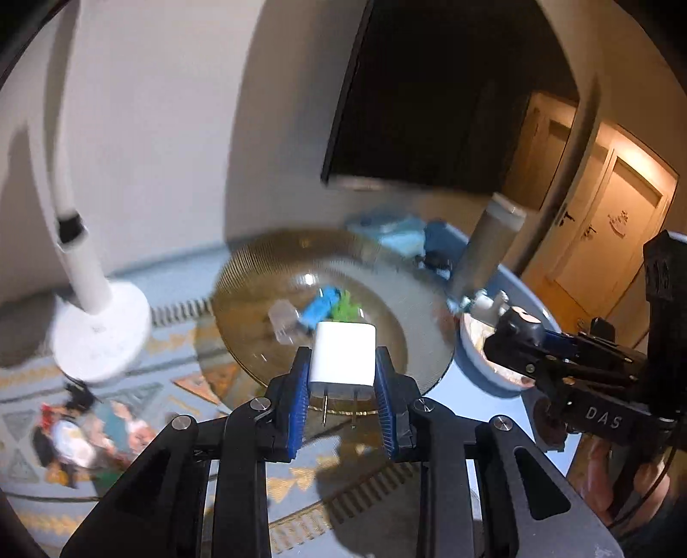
[request] Give the depth of the white plug charger seen at (343, 359) relative to the camera.
[reply] Looks like 10.5cm.
[request] For the spot at pixel (269, 276) and the spot at pixel (348, 115), how much farther from the camera is the first?
[reply] Around 9.5cm deeper.
[request] Identify the one closer to the camera: the spot at pixel (257, 418) or the spot at pixel (423, 350).
[reply] The spot at pixel (257, 418) is nearer.
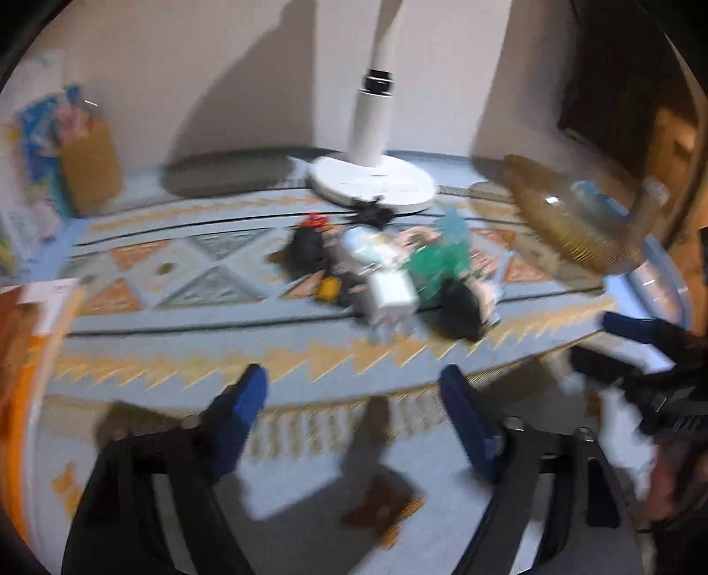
[request] Give the depth of the white fan stand seen at (372, 177) relative to the camera.
[reply] Looks like 30.3cm.
[request] For the bowl seen at (575, 212) and the spot at pixel (507, 188), how much farther from the camera is the first?
[reply] Around 6.3cm deeper.
[request] Identify the one closer to the camera: the spot at pixel (313, 446) or the spot at pixel (213, 432).
[reply] The spot at pixel (213, 432) is nearer.
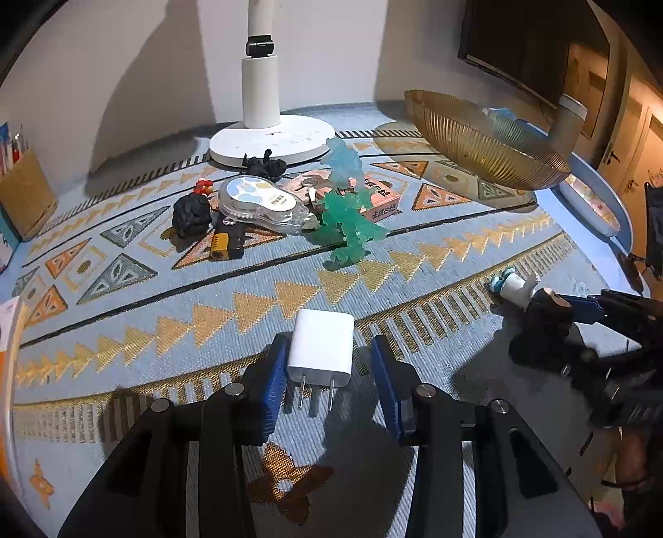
[request] Give the depth of the white plug charger seen at (321, 348) relative to the camera.
[reply] Looks like 10.2cm.
[request] Identify the one closer to the camera: the pink box seen at (377, 199) or the green dinosaur seen at (348, 224).
[reply] The green dinosaur is nearer.
